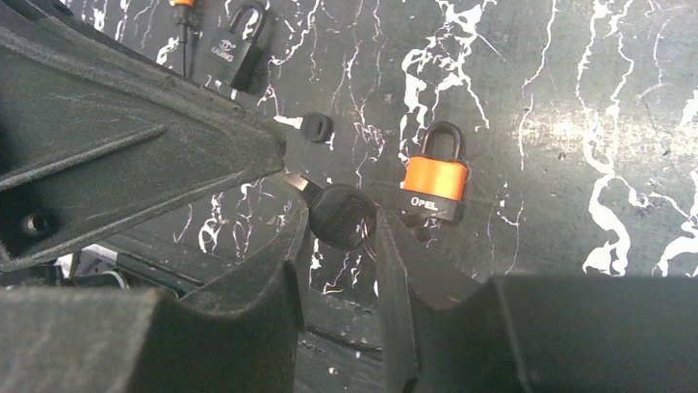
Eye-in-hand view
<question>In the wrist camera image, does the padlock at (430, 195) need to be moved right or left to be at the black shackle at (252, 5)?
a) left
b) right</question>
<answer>a) left</answer>
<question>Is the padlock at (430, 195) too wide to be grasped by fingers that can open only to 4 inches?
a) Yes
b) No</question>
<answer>b) No</answer>
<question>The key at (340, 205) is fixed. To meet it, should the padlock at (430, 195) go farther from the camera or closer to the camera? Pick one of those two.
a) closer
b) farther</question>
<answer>a) closer</answer>
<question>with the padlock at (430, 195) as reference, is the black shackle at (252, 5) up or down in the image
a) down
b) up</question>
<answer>b) up</answer>
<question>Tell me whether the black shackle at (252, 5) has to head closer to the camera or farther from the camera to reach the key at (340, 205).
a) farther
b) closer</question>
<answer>b) closer</answer>
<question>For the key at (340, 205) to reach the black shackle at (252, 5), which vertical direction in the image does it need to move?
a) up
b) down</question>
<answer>a) up</answer>
